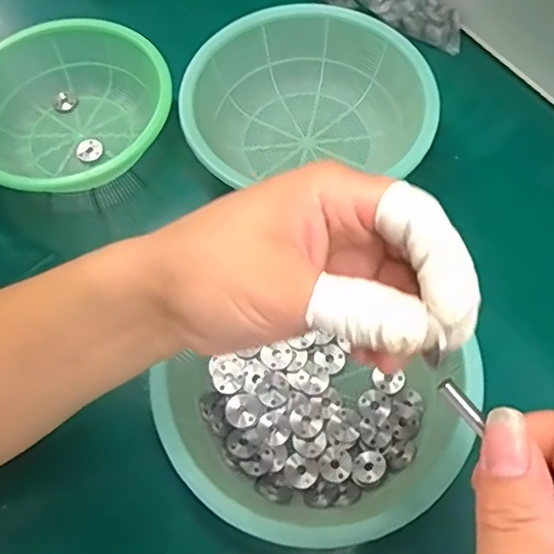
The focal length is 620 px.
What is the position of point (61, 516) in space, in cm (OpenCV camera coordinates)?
(-13.1, 14.5, 39.1)

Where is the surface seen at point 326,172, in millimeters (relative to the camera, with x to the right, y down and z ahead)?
(20, -41, 239)

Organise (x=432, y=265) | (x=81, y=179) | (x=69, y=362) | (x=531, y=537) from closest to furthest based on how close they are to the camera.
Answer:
(x=531, y=537), (x=432, y=265), (x=69, y=362), (x=81, y=179)

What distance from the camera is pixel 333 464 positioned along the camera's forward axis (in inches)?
15.40

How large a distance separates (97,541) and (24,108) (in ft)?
1.136

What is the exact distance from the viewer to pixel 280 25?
0.499m

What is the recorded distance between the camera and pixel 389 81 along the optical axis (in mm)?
487

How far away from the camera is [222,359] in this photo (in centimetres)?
41.6

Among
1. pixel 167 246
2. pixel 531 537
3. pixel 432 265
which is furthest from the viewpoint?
pixel 167 246

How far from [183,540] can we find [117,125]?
33.1cm

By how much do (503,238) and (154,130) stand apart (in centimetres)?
27.7

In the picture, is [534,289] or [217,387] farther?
[534,289]

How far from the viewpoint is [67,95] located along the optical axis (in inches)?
20.80

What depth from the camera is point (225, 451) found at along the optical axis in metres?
0.393

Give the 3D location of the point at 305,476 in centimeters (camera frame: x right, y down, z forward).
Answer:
(1.8, 12.1, 38.8)

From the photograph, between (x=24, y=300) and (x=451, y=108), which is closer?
(x=24, y=300)

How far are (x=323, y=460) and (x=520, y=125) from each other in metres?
0.329

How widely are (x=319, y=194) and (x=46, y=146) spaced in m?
0.359

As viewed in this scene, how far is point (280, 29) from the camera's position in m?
0.501

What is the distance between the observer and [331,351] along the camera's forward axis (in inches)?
16.70

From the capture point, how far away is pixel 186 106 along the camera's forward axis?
450 mm

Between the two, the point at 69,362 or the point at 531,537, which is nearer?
the point at 531,537

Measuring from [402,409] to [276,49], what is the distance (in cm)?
31.0
